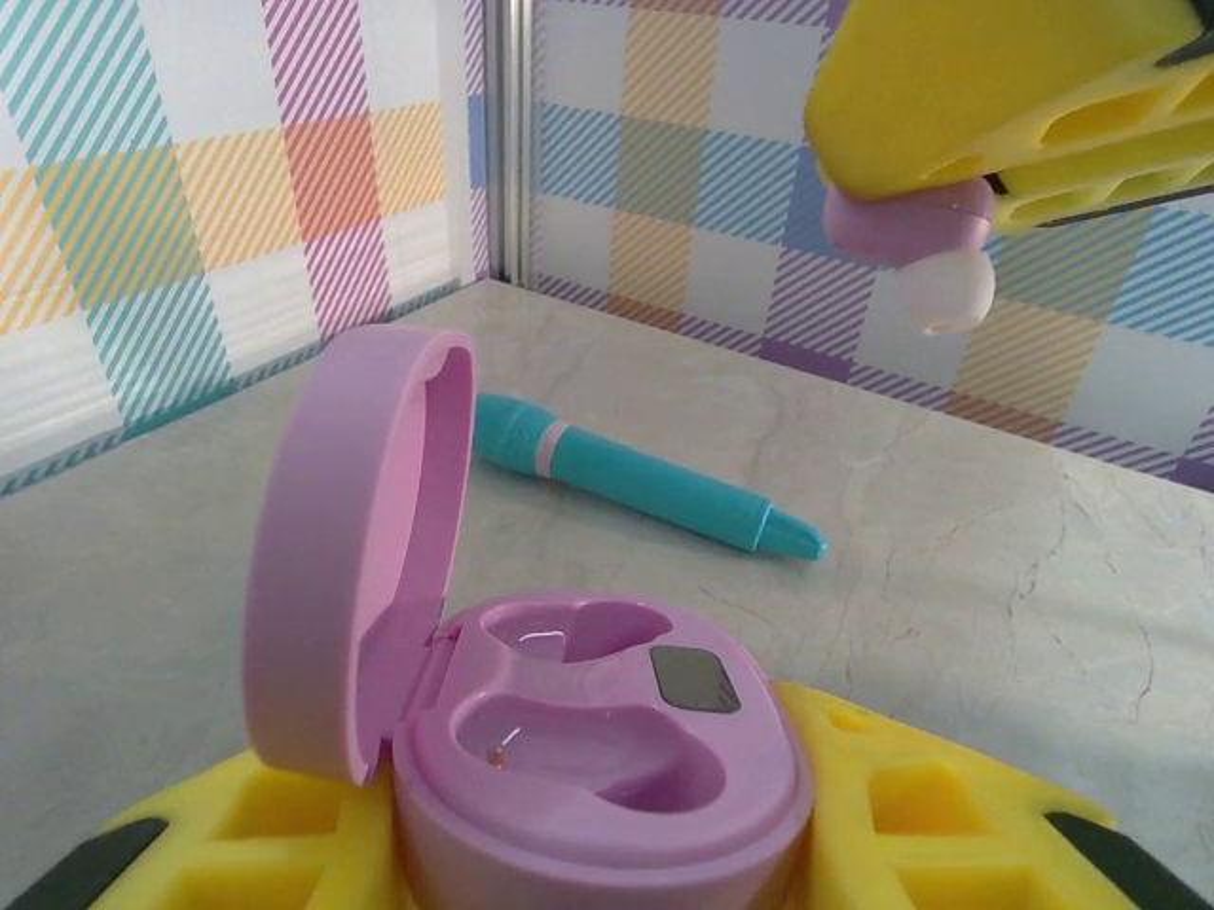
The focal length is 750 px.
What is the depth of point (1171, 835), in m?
0.30
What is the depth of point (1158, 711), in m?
0.35
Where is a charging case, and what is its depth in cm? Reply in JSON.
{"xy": [588, 730], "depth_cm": 7.1}
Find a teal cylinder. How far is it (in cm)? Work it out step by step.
Location: (645, 474)
Edge pixels: (639, 512), (657, 458)
Apparent size = √((657 − 639)² + (512 − 458)²) = 57 px
Actual size ≈ 3.4 cm
Depth = focal length × actual size ÷ apparent size = 750 × 3.4 ÷ 57 = 44.7 cm
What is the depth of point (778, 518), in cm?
41.7
